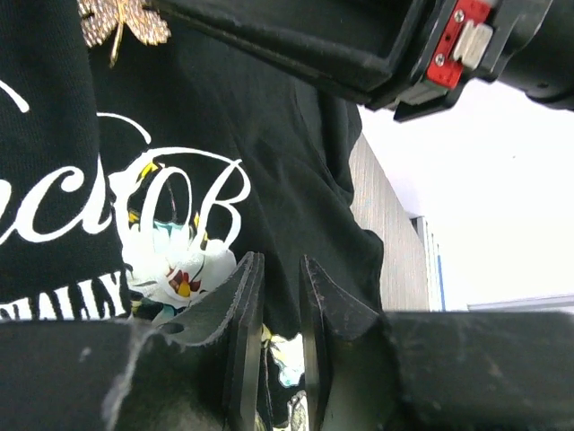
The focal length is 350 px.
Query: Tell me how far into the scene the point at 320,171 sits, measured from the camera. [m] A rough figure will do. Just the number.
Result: 0.23
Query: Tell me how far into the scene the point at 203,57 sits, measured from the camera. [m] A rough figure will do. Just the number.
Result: 0.16
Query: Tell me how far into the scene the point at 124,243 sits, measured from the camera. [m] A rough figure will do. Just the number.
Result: 0.11
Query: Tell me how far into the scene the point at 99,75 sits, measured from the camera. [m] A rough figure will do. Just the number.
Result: 0.11
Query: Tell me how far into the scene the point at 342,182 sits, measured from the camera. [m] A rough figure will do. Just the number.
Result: 0.25
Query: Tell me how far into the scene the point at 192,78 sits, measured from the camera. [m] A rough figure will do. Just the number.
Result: 0.15
